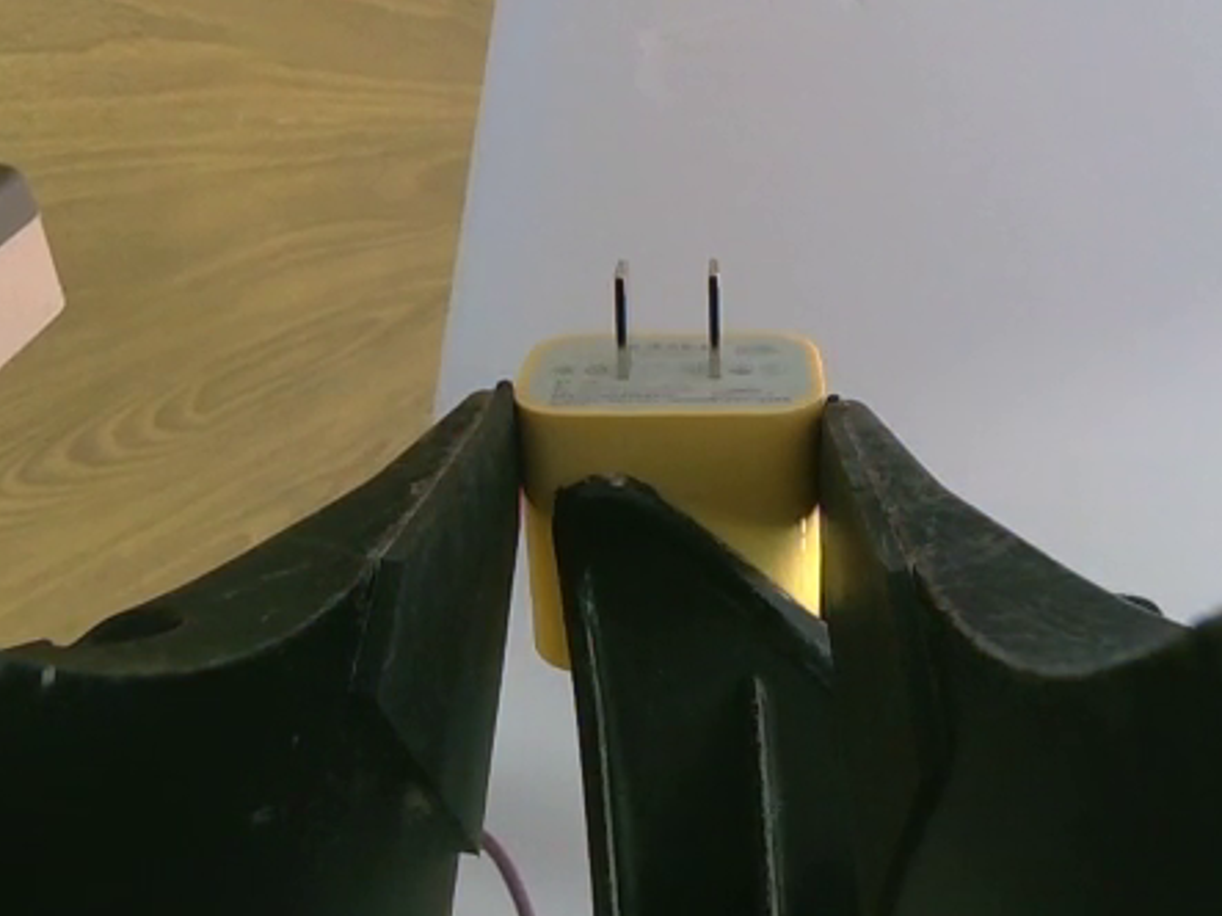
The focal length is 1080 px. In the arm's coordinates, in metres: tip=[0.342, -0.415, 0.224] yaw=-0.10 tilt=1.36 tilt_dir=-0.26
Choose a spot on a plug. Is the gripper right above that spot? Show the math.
Plug: pixel (666, 401)
Spot straight below the gripper: (574, 398)
Offset right in the image ≈ -0.003 m
Offset up in the image ≈ 0.012 m
Image right, in the arm's axes = (cos(yaw), sin(yaw)) = (cos(-0.10), sin(-0.10)) = (0.995, -0.100)
Image up, in the arm's axes = (-sin(yaw), cos(yaw)) = (0.100, 0.995)
Move = offset right · image right + offset up · image up = -0.003 · (0.995, -0.100) + 0.012 · (0.100, 0.995) = (-0.002, 0.012) m
New position = tip + move = (0.342, -0.415) + (-0.002, 0.012) = (0.340, -0.403) m
Length of the move = √((-0.002)² + 0.012²) = 0.012 m
Lined up (within 0.02 m)? 0.012 < 0.02, so yes
